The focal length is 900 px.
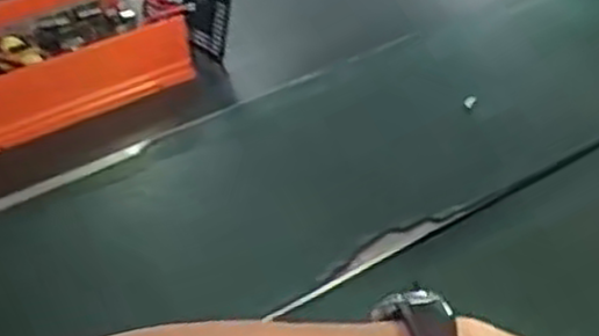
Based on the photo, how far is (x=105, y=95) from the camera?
1002 mm

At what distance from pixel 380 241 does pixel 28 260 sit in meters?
0.347

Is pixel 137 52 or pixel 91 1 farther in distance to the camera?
pixel 91 1

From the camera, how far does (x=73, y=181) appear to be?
87.3cm

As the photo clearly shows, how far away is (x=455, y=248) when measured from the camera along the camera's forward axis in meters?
0.790

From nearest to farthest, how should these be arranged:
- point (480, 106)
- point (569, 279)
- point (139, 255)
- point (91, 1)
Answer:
point (569, 279) < point (139, 255) < point (480, 106) < point (91, 1)

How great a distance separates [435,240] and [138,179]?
0.296 metres

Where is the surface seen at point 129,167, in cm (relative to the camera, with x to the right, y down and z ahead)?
(-16.8, -0.1, 89.0)

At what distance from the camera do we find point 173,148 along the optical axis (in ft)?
2.933

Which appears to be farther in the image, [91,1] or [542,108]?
[91,1]

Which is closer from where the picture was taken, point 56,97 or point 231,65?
point 56,97

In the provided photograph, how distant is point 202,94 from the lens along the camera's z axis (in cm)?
101.4

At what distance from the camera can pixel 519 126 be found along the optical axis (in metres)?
1.007

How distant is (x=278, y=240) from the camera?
0.936m

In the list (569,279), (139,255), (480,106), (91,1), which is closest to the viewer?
(569,279)

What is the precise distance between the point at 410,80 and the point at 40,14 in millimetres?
469

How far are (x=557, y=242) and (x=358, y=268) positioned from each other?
169mm

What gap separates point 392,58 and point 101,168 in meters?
0.356

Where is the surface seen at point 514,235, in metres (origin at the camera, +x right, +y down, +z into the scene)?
(0.187, 0.059, 0.785)

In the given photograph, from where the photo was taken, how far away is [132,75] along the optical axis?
1.021m

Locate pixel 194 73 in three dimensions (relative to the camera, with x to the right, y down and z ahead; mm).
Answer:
(-123, -111, 1057)

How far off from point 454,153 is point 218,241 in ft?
0.943

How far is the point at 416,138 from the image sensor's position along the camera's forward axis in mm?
1014
